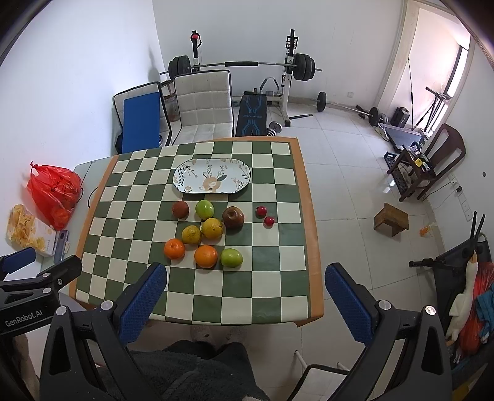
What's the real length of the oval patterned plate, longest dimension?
It's about 0.290 m long.
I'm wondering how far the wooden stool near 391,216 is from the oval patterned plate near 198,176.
~1.449 m
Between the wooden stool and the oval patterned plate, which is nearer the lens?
Going with the oval patterned plate.
